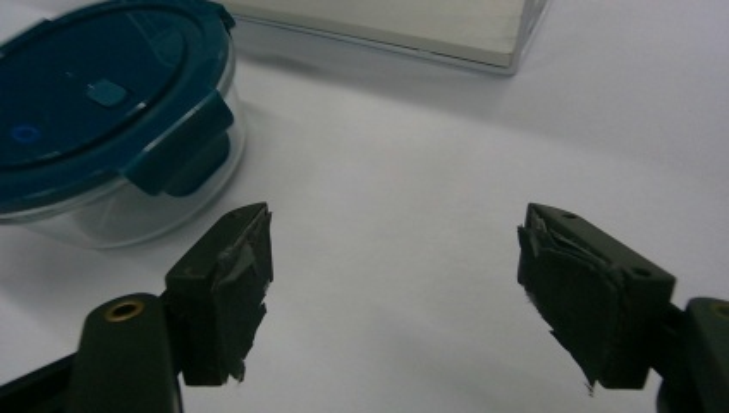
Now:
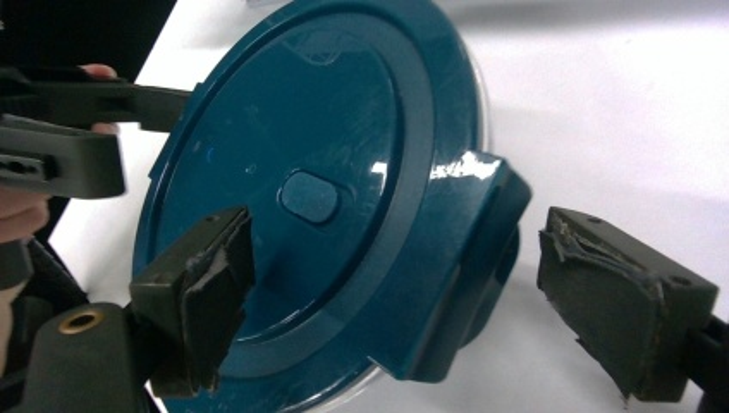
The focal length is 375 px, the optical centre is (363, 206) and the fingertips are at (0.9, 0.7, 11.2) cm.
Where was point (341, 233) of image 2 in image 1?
[121, 113]
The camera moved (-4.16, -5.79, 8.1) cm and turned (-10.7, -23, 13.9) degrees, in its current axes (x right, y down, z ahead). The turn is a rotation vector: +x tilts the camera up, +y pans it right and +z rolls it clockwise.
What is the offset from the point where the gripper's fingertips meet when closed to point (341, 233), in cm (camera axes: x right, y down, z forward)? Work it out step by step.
Same point in image 1: (121, 113)
Lens distortion: small
Corrected for the turn = (121, 113) rotated by (10.7, 23, -13.9) degrees = (270, 95)
Shift in y = 95 - 233 = -138 px
Pixels from centre = 95 - 206 = -111 px
Depth = (focal length · move down - pixels from centre · move ahead) / shift = (375 · (-5.79) - (-111) · 8.1) / (-138) = (-2171.25 - (-899.1)) / (-138) = -1272.15 / (-138) = 9.2 cm
Right of the camera = (x - centre x) · depth / focal length = (341 - 363) · 9.2 / 375 = -0.5 cm
Down from the camera = (y - centre y) · depth / focal length = (233 - 206) · 9.2 / 375 = 0.7 cm
Offset = (right, down, depth) - fingertips = (-0.5, 0.7, 9.2) - (0.9, 0.7, 11.2) = (-1.4, 0.0, -2.0) cm
Between the fingers? yes
